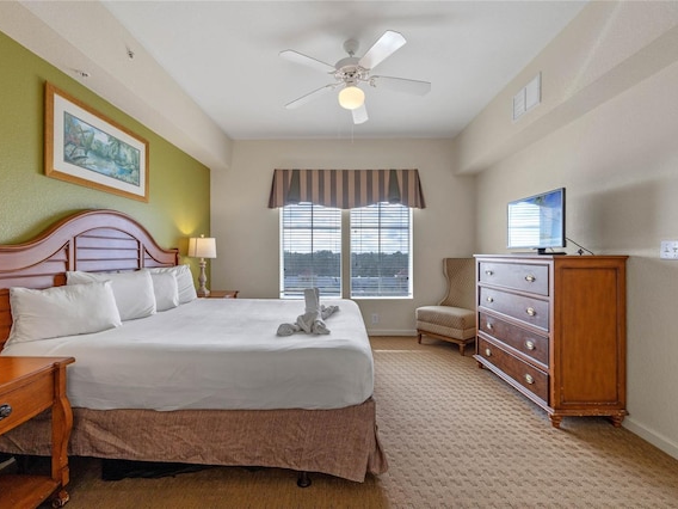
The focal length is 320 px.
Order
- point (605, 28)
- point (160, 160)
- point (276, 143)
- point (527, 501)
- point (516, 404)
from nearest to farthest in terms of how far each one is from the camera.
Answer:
point (527, 501) → point (605, 28) → point (516, 404) → point (160, 160) → point (276, 143)

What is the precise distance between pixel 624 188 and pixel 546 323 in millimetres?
1105

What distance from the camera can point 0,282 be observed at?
1.77m

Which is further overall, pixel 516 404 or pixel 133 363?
pixel 516 404

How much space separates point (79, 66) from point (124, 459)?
8.10 ft

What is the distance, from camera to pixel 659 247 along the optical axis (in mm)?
2059

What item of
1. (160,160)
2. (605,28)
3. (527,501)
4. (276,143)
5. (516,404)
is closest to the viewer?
(527,501)

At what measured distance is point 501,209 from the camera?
406 cm

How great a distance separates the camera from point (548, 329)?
7.55ft

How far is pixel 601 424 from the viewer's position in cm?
230

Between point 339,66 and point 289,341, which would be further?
point 339,66

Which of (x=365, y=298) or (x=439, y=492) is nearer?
(x=439, y=492)

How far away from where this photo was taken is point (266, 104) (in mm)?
3589

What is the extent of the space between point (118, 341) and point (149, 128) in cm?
240

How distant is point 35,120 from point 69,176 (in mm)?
386

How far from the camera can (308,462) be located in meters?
1.66

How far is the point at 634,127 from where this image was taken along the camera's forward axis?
87.8 inches

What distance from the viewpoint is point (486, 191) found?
4.46 meters

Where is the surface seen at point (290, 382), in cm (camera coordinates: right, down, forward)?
(-25, 65, 164)

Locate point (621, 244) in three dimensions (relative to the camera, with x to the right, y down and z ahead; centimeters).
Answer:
(203, -7, 235)

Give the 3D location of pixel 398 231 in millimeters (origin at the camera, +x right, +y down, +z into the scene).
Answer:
(879, -346, 4839)

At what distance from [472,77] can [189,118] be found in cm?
285

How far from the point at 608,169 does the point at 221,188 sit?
4.41 meters
